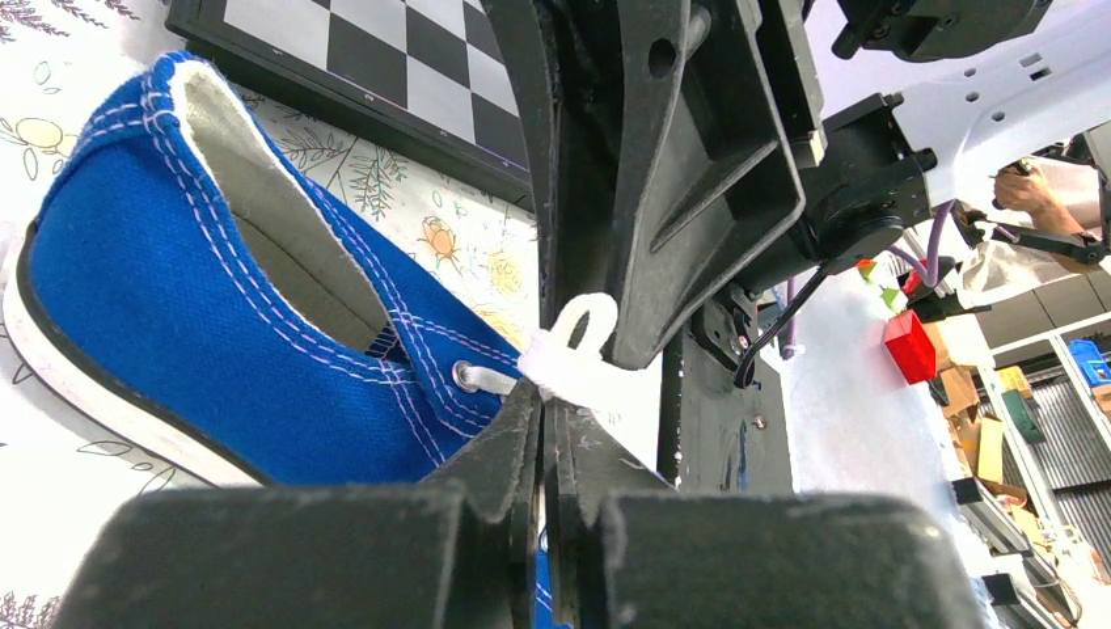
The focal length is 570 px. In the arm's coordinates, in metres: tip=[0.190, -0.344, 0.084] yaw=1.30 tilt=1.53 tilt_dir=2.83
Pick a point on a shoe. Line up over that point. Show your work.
Shoe: pixel (222, 315)
Where the gripper would land: (549, 391)
Gap right in the image ≈ -0.075 m
Gap up in the image ≈ -0.002 m
Image right, in the arm's axes = (cos(yaw), sin(yaw)) = (cos(1.30), sin(1.30)) = (0.267, 0.964)
Image up, in the arm's axes = (-sin(yaw), cos(yaw)) = (-0.964, 0.267)
Move = gap right × image right + gap up × image up = -0.075 × (0.267, 0.964) + (-0.002) × (-0.964, 0.267) = (-0.018, -0.073) m
New position = tip + move = (0.190, -0.344) + (-0.018, -0.073) = (0.172, -0.417) m
Length of the move = √((-0.018)² + (-0.073)²) = 0.075 m
Lined up before the move (within 0.02 m)? 0.075 ≥ 0.02, so no
